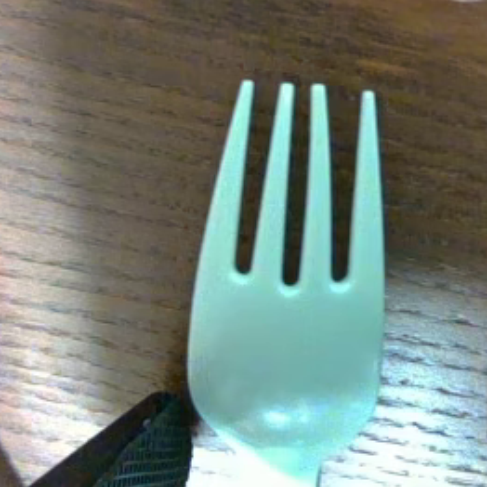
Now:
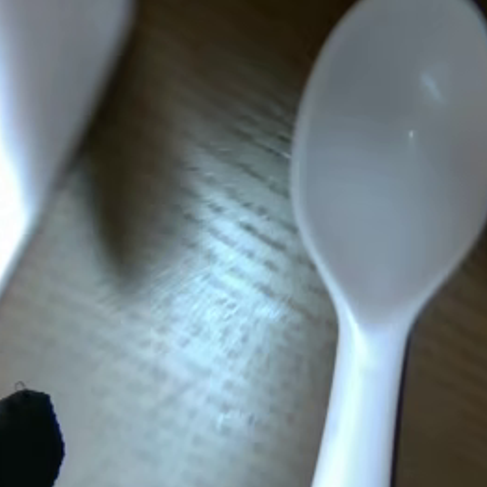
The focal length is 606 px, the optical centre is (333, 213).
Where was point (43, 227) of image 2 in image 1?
out of view
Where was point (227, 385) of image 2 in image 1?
out of view
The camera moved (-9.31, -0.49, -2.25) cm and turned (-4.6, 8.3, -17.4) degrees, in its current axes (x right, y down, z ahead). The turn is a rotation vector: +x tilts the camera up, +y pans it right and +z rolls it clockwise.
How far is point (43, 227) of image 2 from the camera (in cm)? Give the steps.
Same point in image 1: out of view, so can't triangulate
Estimated depth ≈ 11.0 cm
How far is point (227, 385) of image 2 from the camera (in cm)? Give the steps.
Same point in image 1: out of view, so can't triangulate
Estimated depth ≈ 12.5 cm
